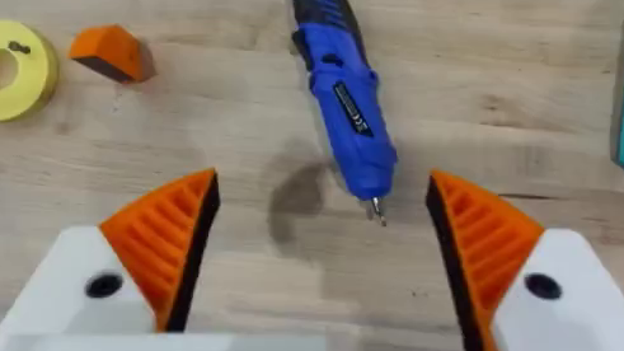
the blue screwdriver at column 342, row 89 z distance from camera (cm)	36
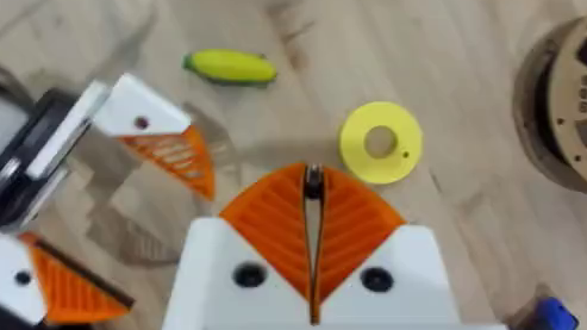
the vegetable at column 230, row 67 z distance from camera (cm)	43
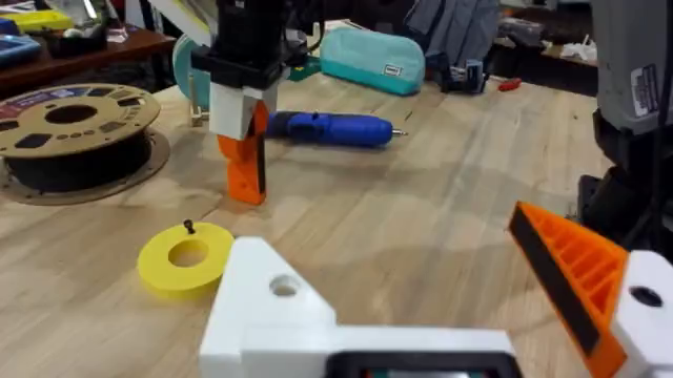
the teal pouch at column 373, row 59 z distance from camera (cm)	76
